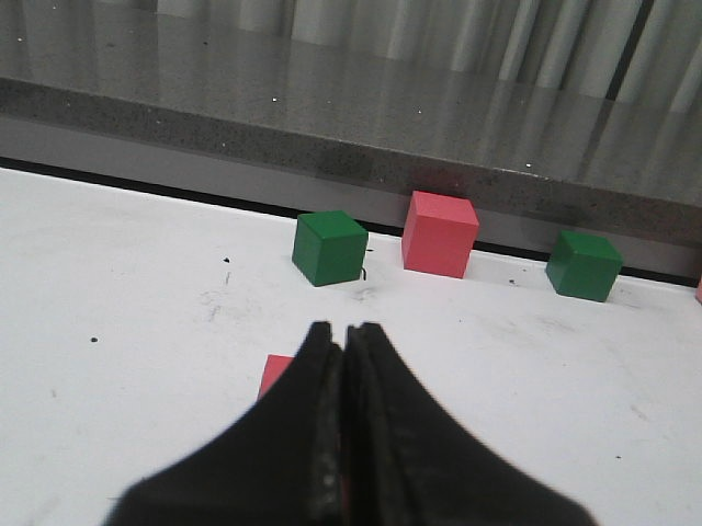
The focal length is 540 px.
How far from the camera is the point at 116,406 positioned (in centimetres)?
32.0

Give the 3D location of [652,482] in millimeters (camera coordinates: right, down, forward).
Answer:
(187, 152, 338)

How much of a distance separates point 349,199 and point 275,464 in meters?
0.518

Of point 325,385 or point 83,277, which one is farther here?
point 83,277

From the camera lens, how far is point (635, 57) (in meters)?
1.060

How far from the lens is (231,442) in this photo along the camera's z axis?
0.221 feet

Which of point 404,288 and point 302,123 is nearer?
point 404,288

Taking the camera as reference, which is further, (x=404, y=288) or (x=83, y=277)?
(x=404, y=288)

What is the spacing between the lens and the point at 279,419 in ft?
0.245

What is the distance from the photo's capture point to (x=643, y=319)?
1.708 ft

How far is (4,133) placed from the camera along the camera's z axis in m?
0.561

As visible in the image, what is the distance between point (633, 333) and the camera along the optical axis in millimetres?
495

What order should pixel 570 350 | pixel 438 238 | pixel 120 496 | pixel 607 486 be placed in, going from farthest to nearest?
pixel 438 238
pixel 570 350
pixel 607 486
pixel 120 496

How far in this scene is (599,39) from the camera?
1.048 metres

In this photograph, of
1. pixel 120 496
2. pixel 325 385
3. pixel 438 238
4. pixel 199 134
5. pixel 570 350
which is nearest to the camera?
pixel 325 385

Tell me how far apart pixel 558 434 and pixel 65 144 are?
1.744 feet

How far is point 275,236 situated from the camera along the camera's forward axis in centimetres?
54.0

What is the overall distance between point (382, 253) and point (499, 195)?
138 mm

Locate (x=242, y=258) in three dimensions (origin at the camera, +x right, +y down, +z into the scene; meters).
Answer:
(-0.100, 0.018, 0.492)

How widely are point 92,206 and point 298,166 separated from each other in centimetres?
20.5

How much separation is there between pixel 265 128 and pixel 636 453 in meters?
0.417

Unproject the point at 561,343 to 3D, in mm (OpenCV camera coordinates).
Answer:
(178, 89, 461)

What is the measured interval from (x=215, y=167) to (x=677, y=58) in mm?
976
